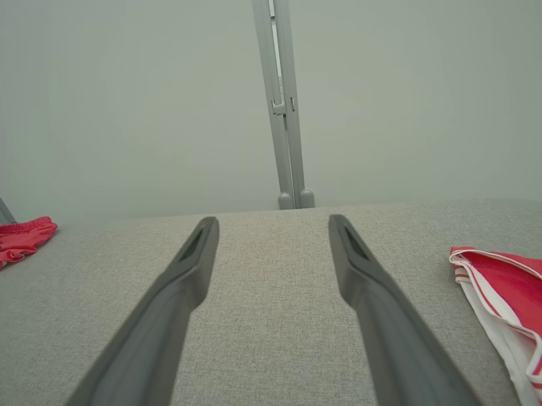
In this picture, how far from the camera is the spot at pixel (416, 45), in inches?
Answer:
21.4 in
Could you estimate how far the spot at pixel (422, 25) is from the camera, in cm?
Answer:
52.6 cm
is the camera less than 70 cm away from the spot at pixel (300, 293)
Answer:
Yes
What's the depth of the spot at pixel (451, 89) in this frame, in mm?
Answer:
565 mm
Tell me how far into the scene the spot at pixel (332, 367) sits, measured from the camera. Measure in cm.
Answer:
22.8 cm
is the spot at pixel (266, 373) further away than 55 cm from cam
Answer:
No
